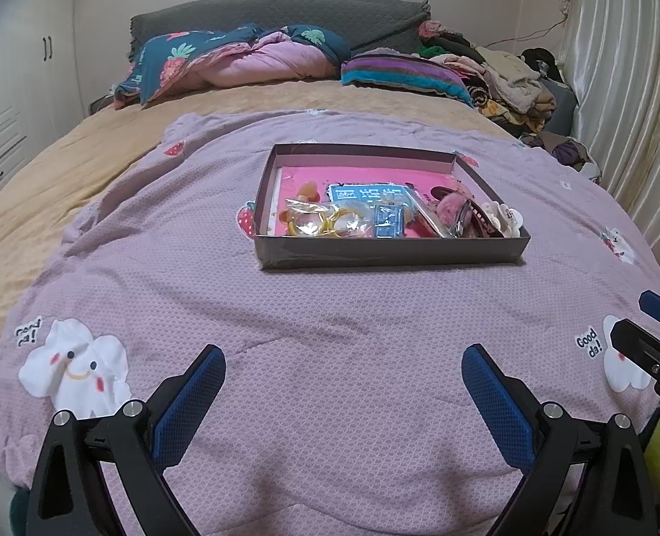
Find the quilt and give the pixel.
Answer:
(342,308)

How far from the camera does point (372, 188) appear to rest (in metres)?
0.388

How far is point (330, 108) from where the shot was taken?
0.749 metres

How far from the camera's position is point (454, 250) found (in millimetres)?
276

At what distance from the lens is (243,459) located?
15.0 centimetres

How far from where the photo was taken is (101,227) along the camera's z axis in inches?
11.28

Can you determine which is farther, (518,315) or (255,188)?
(255,188)

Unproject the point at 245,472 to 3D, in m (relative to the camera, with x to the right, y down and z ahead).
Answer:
(-0.054, 0.128, 0.144)

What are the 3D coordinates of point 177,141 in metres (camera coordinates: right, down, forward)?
(-0.292, -0.240, 0.464)

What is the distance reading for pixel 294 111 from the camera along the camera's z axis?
2.063 feet

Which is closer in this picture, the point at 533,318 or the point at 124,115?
the point at 533,318

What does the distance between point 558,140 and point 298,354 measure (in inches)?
75.36

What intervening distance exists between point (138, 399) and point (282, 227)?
22.8 cm

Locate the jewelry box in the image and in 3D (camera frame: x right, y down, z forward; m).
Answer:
[380,251], at (0.047, -0.015, 0.269)

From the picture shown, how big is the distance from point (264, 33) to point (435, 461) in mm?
1553

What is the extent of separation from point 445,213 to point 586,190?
562mm

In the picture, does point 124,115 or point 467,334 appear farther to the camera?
point 124,115

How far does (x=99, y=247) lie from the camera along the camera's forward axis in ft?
0.939

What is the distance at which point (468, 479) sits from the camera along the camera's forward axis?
0.140 m
